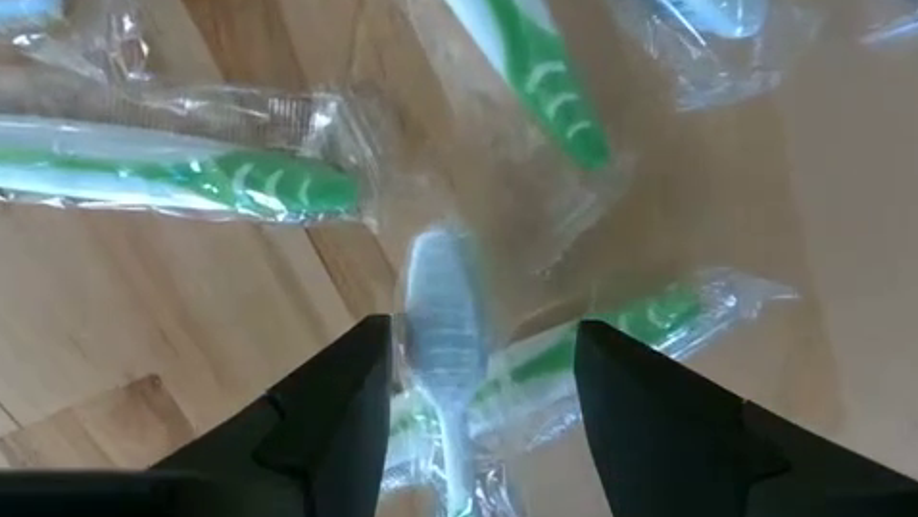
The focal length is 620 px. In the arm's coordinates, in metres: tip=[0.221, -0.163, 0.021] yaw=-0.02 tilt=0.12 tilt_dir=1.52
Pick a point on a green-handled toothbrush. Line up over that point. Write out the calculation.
Green-handled toothbrush: at (456, 402)
Where the gripper would land: (483, 340)
Error right in the image ≈ -0.006 m
Error up in the image ≈ -0.012 m
Image right, in the arm's axes = (cos(yaw), sin(yaw)) = (cos(-0.02), sin(-0.02)) = (1.000, -0.020)
Image up, in the arm's axes = (-sin(yaw), cos(yaw)) = (0.020, 1.000)
Move = error right × image right + error up × image up = -0.006 × (1.000, -0.020) + (-0.012) × (0.020, 1.000) = (-0.006, -0.012) m
Goal = tip + move = (0.221, -0.163) + (-0.006, -0.012) = (0.215, -0.175) m
Length of the move = √((-0.006)² + (-0.012)²) = 0.013 m
Lined up before the move (within 0.02 m)? 0.013 < 0.02, so yes
